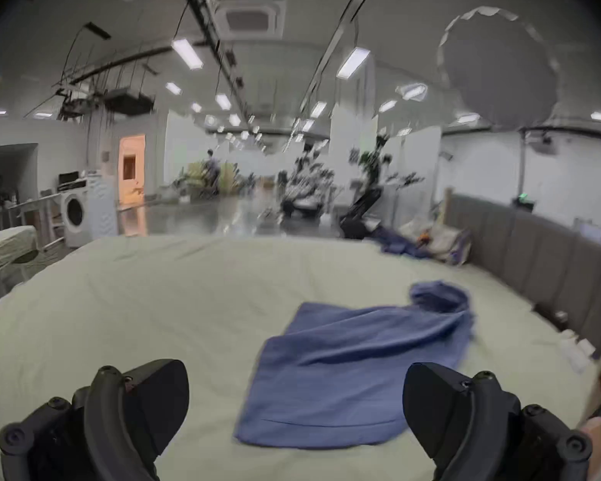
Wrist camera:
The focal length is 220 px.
distance from camera to the point at (247, 219) (mm) = 3770
additional distance the point at (163, 306) beyond the point at (318, 348) (mm) = 66
farthest of the point at (458, 345) and the point at (138, 288) = point at (138, 288)
camera range to the point at (342, 302) (mm) = 494
camera range to the point at (390, 113) (mm) = 6533
